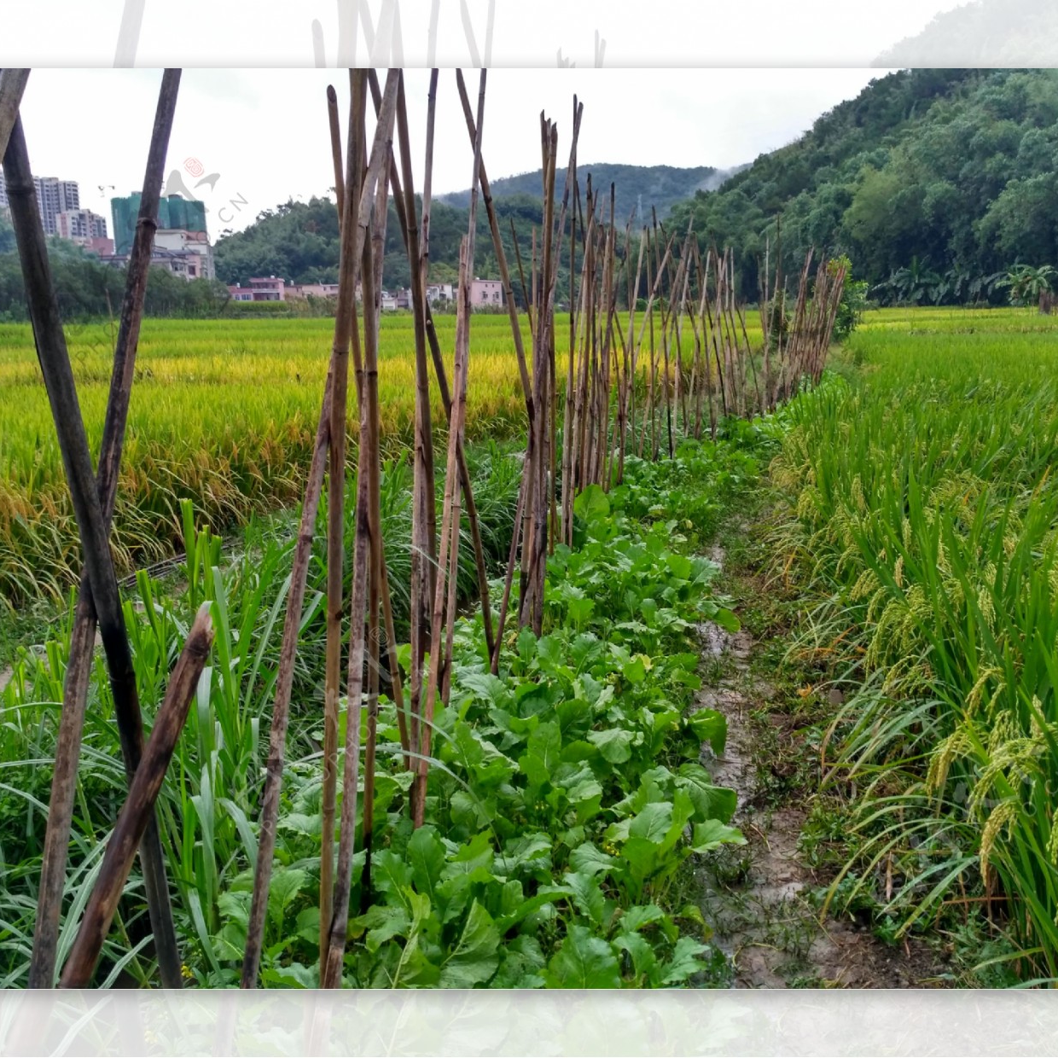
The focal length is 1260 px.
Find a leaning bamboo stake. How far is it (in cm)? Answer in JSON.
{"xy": [83, 609], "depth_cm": 185.1}
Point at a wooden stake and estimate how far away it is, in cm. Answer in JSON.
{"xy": [86, 534], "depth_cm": 180.6}
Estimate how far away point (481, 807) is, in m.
2.747
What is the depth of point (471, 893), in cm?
251.1
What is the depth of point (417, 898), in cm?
242.1
